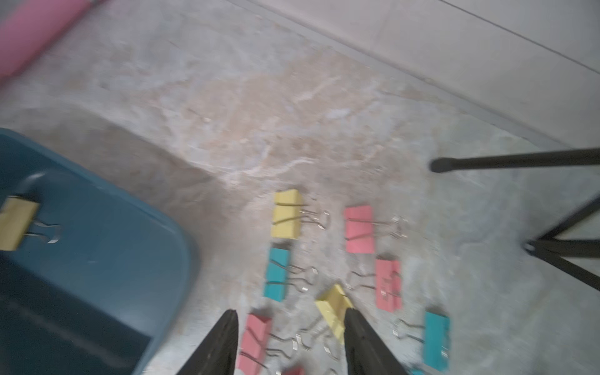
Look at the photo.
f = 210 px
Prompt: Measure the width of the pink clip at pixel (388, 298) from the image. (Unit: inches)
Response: 1.2 inches

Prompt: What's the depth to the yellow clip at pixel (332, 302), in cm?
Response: 22.4 centimeters

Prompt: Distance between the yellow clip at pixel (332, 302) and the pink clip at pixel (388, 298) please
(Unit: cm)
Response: 6.3 centimeters

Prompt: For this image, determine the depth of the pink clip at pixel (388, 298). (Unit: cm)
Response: 22.9 centimeters

